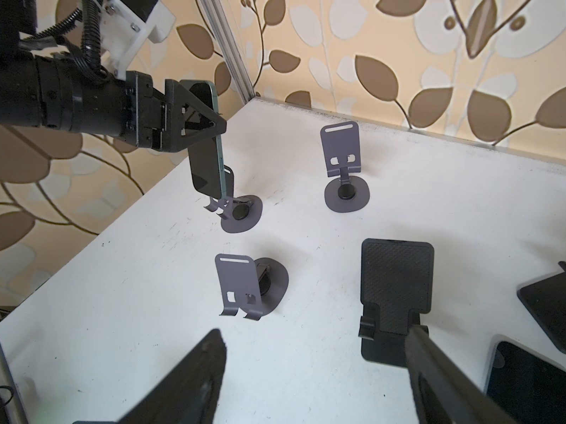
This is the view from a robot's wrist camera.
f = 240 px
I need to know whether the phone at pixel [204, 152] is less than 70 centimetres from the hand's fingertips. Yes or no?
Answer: Yes
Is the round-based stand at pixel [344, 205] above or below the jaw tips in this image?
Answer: Above
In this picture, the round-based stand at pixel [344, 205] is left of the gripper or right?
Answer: Right
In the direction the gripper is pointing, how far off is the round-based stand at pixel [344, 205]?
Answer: 32.0 centimetres
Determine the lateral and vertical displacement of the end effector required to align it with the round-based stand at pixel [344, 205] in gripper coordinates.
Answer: 5.5 centimetres right / 10.5 centimetres down
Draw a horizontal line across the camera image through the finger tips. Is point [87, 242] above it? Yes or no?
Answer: Yes
